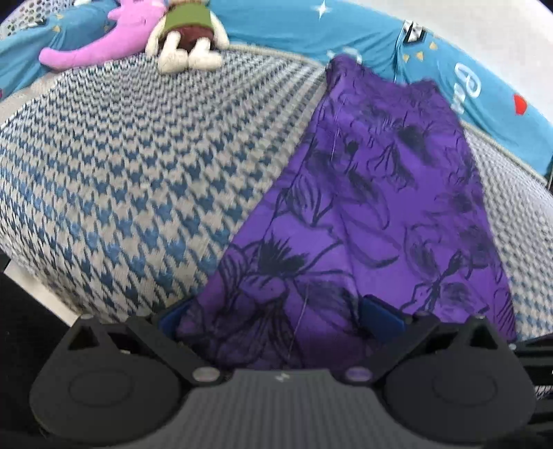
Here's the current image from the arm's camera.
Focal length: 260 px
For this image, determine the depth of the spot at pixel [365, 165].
Approximately 9.0in.
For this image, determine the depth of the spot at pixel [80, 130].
Approximately 8.3in.
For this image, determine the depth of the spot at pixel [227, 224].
Approximately 7.0in.
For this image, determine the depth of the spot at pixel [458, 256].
Approximately 7.2in.
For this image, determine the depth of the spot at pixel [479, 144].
Approximately 15.3in.
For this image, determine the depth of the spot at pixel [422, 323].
Approximately 3.3in.
